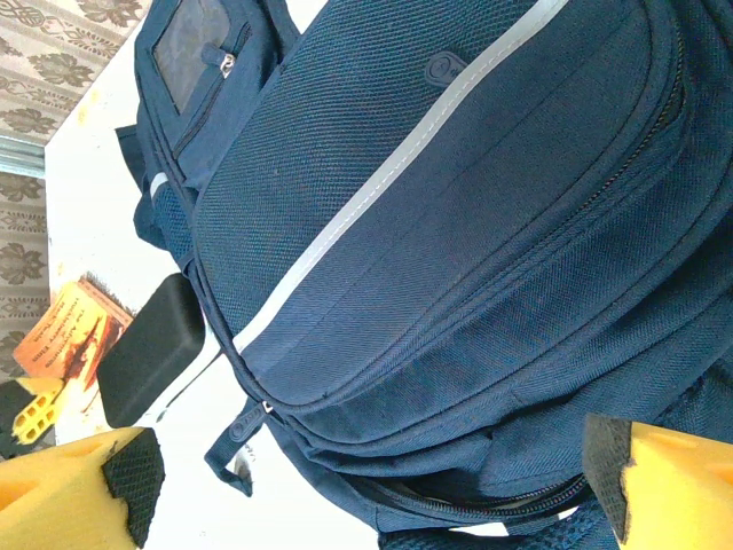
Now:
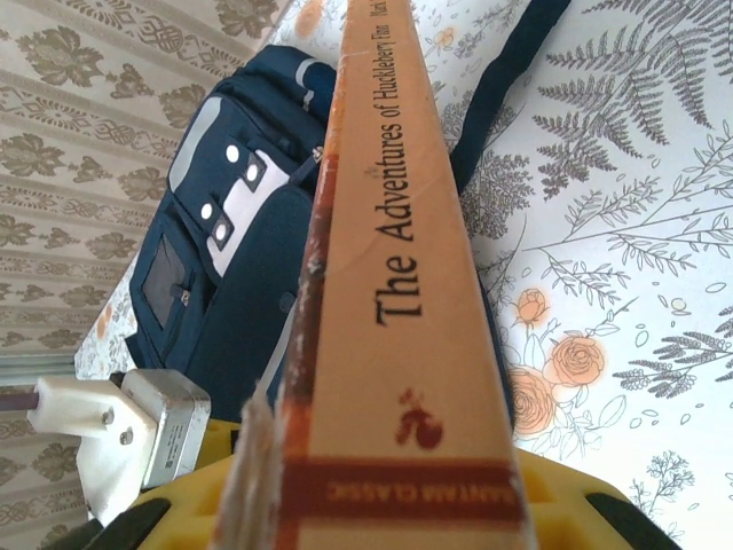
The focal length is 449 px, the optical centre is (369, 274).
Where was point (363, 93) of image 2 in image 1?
out of view
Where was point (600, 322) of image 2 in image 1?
out of view
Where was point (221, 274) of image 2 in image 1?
[302, 28]
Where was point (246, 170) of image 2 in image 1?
out of view
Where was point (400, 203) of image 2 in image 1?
moved
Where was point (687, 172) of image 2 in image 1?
out of view
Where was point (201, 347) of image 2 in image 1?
[250, 136]
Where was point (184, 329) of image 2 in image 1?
[219, 112]
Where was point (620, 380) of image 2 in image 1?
out of view
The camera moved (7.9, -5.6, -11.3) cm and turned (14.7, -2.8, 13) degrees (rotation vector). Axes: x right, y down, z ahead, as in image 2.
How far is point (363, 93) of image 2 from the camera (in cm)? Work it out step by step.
In image 1: out of view, so can't triangulate
Depth: about 11.5 cm
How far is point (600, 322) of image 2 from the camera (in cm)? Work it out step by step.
In image 1: out of view, so can't triangulate
Depth: about 23.8 cm
